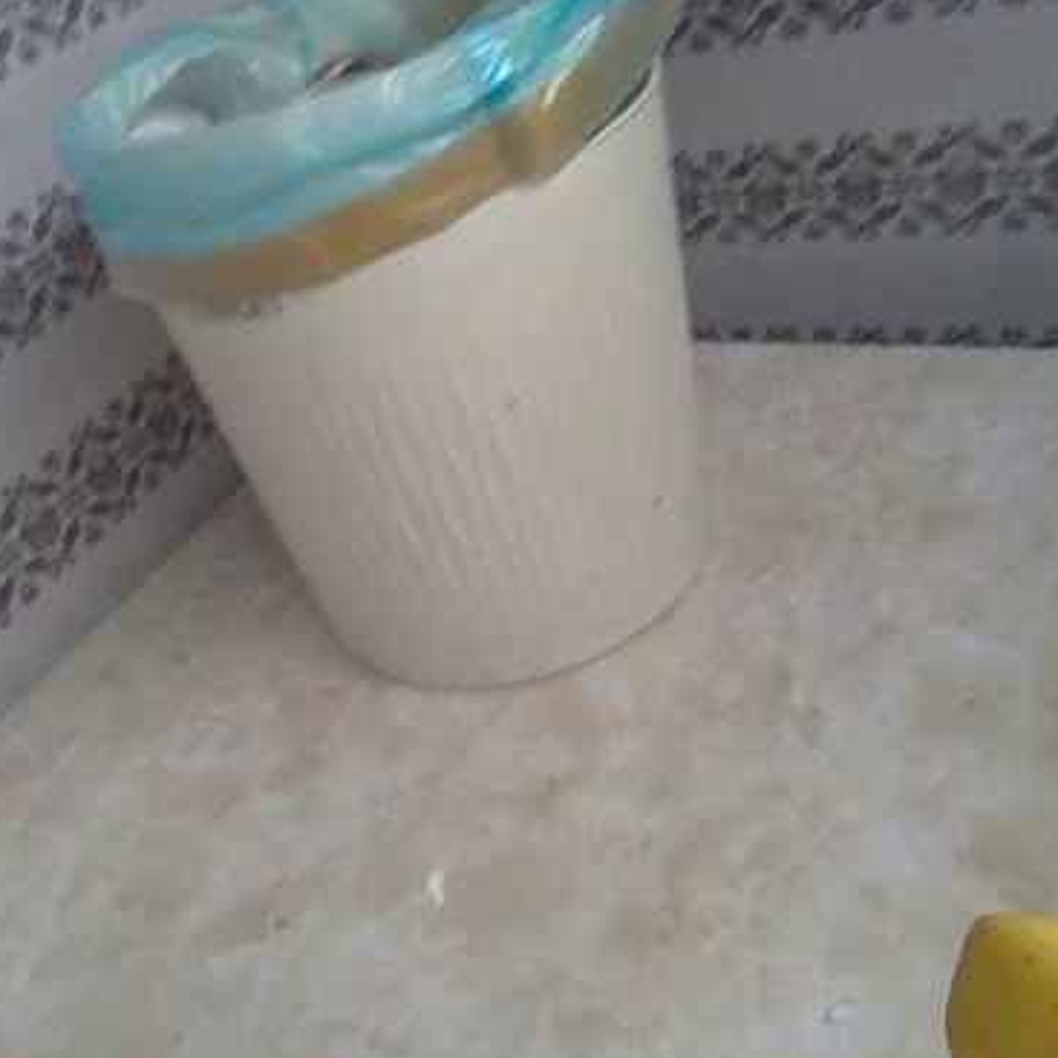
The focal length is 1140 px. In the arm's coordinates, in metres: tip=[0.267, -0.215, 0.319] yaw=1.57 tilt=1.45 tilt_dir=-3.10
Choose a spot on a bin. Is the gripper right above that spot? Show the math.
Bin: pixel (459, 419)
Spot straight below the gripper: below the picture
Gap right in the picture ≈ -0.013 m
Gap up in the picture ≈ 0.370 m
Picture right, in the arm's axes = (cos(yaw), sin(yaw)) = (cos(1.57), sin(1.57)) = (0.001, 1.000)
Picture up, in the arm's axes = (-sin(yaw), cos(yaw)) = (-1.000, 0.001)
Move = gap right × picture right + gap up × picture up = -0.013 × (0.001, 1.000) + 0.370 × (-1.000, 0.001) = (-0.370, -0.013) m
Goal = tip + move = (0.267, -0.215) + (-0.370, -0.013) = (-0.103, -0.228) m
Length of the move = √((-0.370)² + (-0.013)²) = 0.370 m
Lined up (within 0.02 m)? 0.370 ≥ 0.02, so no
